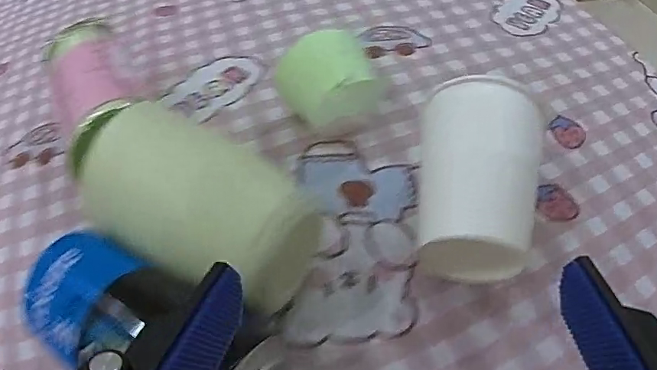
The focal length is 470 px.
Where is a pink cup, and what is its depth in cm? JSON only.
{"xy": [86, 80], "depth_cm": 24.2}
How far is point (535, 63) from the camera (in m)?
0.375
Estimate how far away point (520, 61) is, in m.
0.376
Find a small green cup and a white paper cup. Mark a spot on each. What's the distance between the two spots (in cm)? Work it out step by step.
Small green cup: pixel (326, 76), depth ≈ 27.1 cm
White paper cup: pixel (479, 176), depth ≈ 21.1 cm
Offset in the image plane ≈ 9.5 cm
Depth offset = 27.1 − 21.1 = 6.0 cm
Total distance = √(offset in the image plane² + depth offset²) = √(9.5² + 6.0²) = 11.2 cm
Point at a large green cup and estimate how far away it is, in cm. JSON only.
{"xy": [196, 194], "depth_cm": 18.1}
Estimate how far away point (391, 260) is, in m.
0.244
